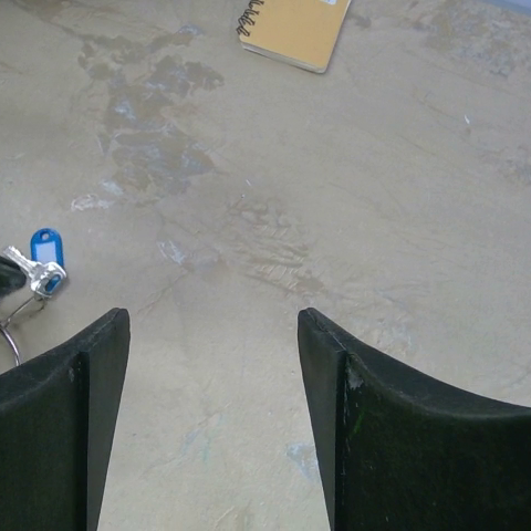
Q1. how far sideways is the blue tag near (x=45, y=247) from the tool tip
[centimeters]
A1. About 12.6 centimeters left.

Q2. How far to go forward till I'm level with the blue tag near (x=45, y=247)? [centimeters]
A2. The blue tag near (x=45, y=247) is 13.4 centimeters ahead.

